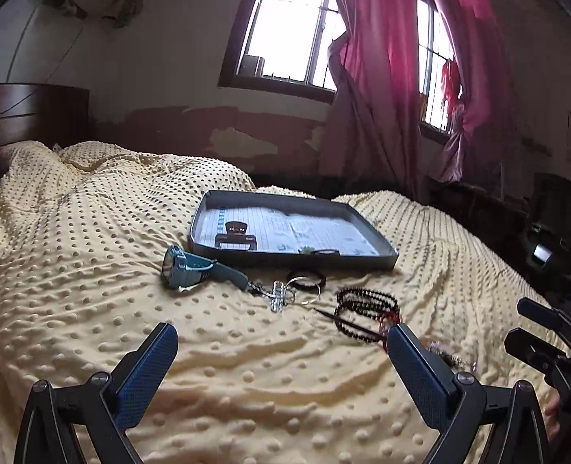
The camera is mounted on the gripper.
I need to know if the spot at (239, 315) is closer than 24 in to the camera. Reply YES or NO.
YES
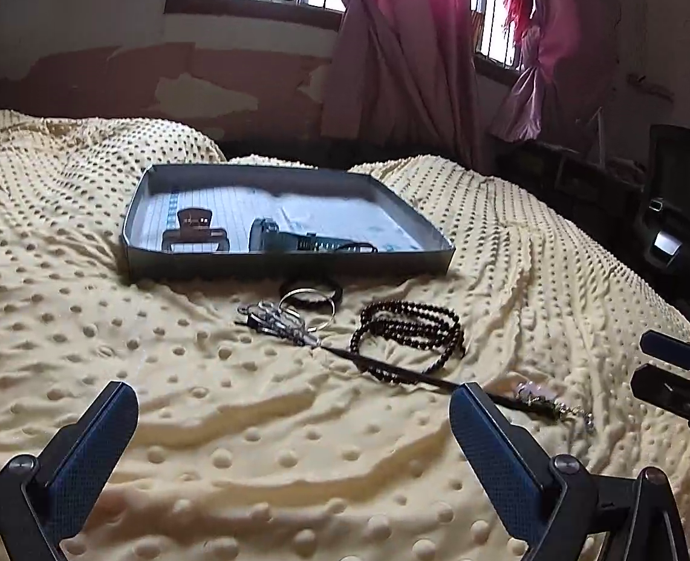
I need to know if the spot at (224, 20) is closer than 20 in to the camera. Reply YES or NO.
NO
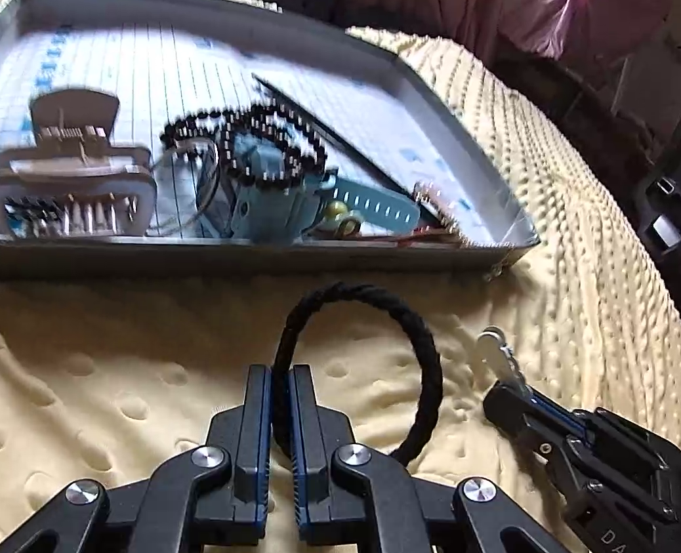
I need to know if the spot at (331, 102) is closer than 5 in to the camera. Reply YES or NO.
NO
